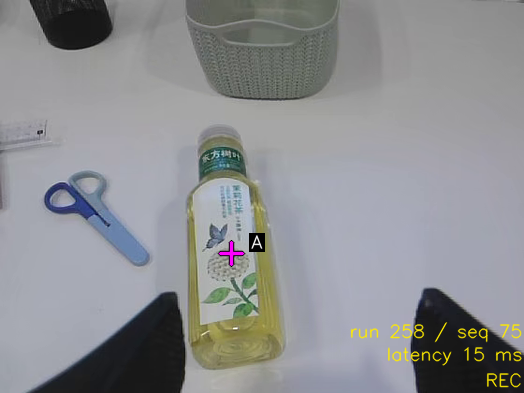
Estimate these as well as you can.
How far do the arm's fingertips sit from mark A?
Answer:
20.0 centimetres
